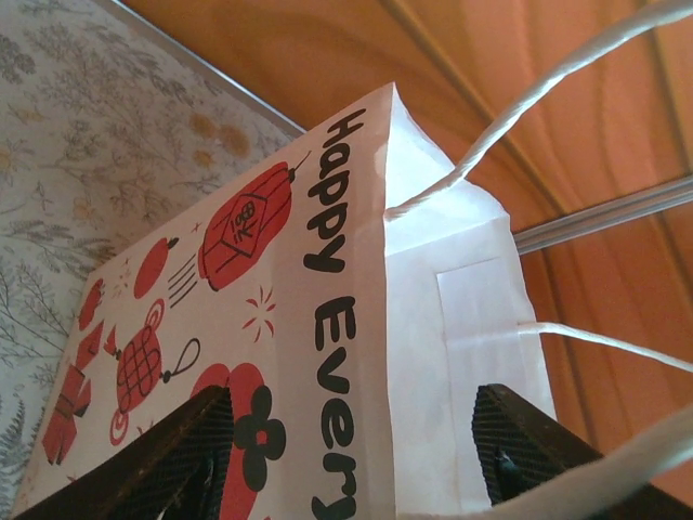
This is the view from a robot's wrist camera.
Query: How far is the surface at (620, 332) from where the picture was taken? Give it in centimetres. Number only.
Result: 73.3
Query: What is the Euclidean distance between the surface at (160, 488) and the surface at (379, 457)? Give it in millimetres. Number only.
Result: 55
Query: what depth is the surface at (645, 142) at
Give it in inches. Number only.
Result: 25.3
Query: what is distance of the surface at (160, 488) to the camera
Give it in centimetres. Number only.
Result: 6.2
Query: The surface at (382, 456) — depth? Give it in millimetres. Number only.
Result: 102
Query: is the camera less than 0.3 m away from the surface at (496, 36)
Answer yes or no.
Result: no
